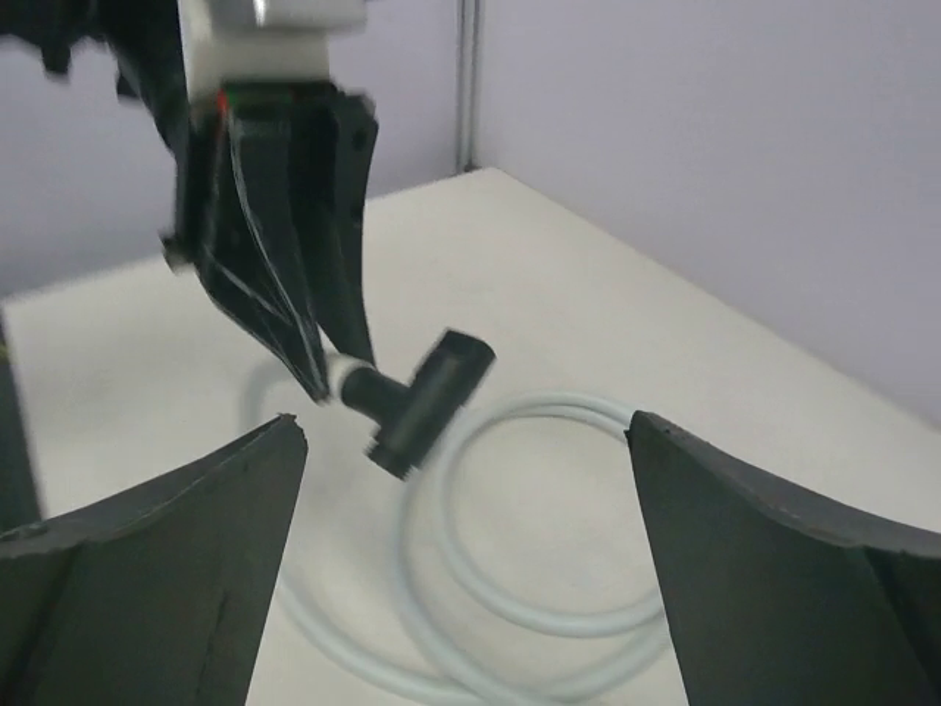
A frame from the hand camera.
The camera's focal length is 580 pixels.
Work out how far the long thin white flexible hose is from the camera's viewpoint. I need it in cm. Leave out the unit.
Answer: 34.8
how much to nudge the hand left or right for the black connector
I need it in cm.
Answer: left 2.1
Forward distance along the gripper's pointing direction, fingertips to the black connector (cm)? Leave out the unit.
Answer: 4.4
